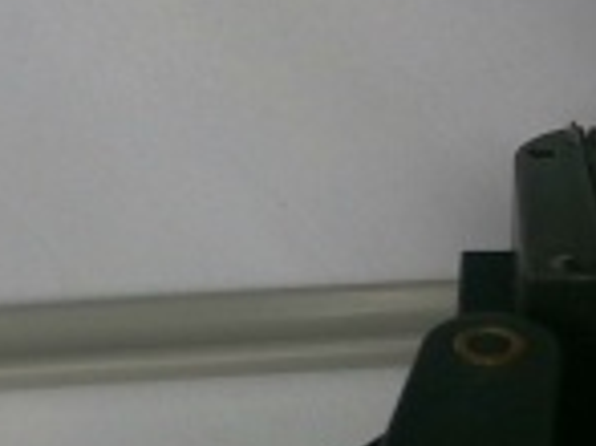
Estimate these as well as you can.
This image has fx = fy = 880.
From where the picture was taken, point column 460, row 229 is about 11.9 centimeters away.
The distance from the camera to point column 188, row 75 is 13.2 centimeters.
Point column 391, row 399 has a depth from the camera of 9.5 centimeters.
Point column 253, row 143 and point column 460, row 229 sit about 3.2 centimeters from each other.
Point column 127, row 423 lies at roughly 10.3 centimeters from the camera.
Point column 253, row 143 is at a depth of 12.8 centimeters.
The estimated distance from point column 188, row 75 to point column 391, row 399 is 6.0 centimeters.
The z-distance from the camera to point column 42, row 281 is 13.2 centimeters.
